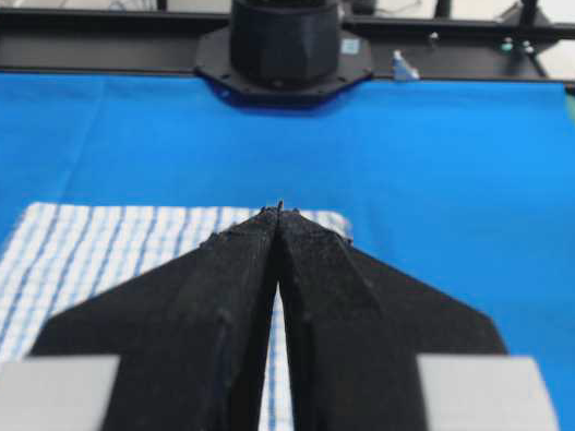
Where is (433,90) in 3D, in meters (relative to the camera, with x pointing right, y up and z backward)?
(0.158, 0.135, -0.750)

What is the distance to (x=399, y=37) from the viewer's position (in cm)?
85.3

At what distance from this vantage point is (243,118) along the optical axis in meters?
0.685

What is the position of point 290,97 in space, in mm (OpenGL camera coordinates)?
(3, 118, -694)

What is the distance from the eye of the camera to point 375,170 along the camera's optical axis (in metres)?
0.628

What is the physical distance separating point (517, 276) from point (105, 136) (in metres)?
0.579

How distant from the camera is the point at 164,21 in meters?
0.816

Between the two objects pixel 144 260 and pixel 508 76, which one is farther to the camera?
pixel 508 76

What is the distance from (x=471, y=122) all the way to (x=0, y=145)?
1.485 feet

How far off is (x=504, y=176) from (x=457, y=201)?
63 mm

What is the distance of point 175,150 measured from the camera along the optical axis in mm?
635

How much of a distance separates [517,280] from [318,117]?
0.592 meters

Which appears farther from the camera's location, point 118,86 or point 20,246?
point 118,86

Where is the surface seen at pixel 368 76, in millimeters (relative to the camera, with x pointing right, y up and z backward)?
(86, 148, -739)

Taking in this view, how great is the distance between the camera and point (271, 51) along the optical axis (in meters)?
0.689

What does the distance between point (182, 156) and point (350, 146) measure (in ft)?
0.520

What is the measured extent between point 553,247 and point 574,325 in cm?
48.0

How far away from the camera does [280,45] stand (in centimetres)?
68.3

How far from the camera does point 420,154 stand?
0.647 metres

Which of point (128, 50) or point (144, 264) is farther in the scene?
point (128, 50)

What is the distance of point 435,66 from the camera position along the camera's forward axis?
0.790 meters
